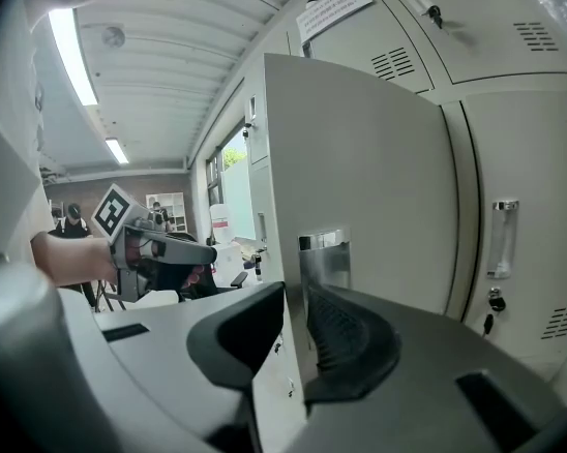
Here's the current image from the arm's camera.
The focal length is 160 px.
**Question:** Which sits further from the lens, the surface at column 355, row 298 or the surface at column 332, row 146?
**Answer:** The more distant is the surface at column 332, row 146.

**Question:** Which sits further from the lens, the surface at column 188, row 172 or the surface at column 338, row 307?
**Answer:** The more distant is the surface at column 188, row 172.

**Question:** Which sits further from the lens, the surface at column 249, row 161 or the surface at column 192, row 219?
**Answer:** The more distant is the surface at column 192, row 219.

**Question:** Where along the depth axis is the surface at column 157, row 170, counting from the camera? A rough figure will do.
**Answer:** Roughly 353 centimetres.

